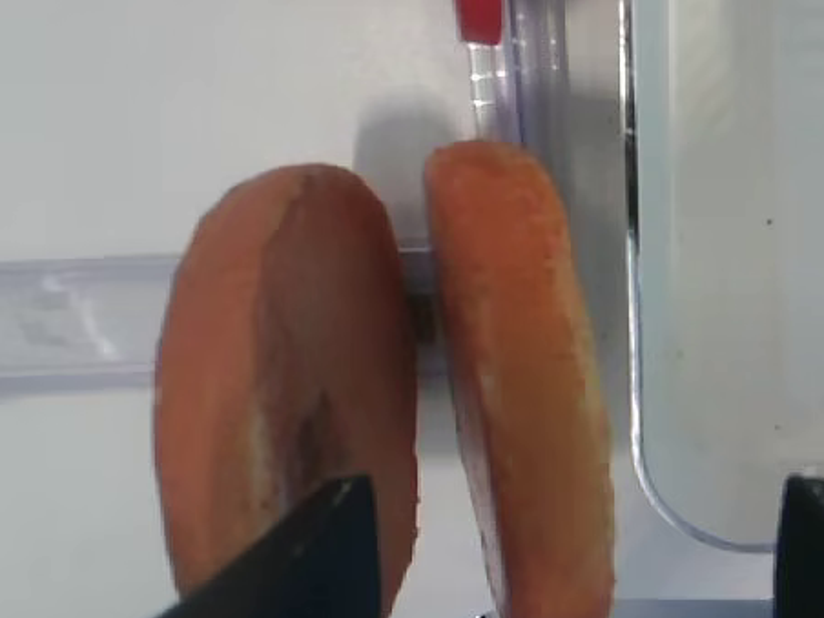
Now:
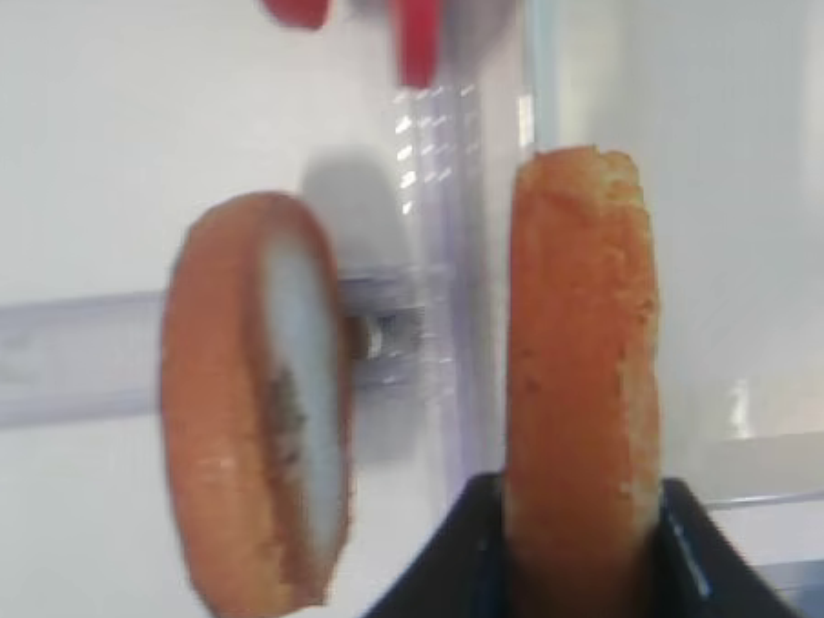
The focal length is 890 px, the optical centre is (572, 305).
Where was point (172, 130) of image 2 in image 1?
[213, 72]
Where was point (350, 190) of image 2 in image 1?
[413, 148]
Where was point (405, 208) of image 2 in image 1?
hidden
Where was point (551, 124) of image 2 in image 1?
[651, 77]
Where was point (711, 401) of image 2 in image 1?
[823, 409]
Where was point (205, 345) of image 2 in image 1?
[205, 373]
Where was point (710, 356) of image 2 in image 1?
out of view
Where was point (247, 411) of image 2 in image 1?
[256, 452]
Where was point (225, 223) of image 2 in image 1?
[241, 212]
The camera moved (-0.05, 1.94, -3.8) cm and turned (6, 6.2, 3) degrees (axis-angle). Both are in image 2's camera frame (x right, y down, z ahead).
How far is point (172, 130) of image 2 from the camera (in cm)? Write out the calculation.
Match in image 1: (213, 72)
Lens distortion: small
Without the rotation = (213, 72) rotated by (-6, -6.2, -3) degrees = (95, 182)
Parallax in x = 95 - 172 = -77 px
Pixels from centre = 95 - 572 = -477 px
Depth = (focal length * move right - pixels from centre * move ahead) / parallax = (890 * (-0.05) - (-477) * (-3.8)) / (-77) = (-44.5 - 1812.6) / (-77) = -1857.1 / (-77) = 24.1 cm
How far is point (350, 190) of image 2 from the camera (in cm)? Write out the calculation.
Match in image 1: (413, 148)
Lens distortion: small
Without the rotation = (413, 148) rotated by (-6, -6.2, -3) degrees = (308, 251)
Parallax in y = 251 - 190 = 61 px
Pixels from centre = 251 - 305 = -54 px
Depth = (focal length * move down - pixels from centre * move ahead) / parallax = (890 * 1.94 - (-54) * (-3.8)) / 61 = (1726.6 - 205.2) / 61 = 1521.4 / 61 = 24.9 cm
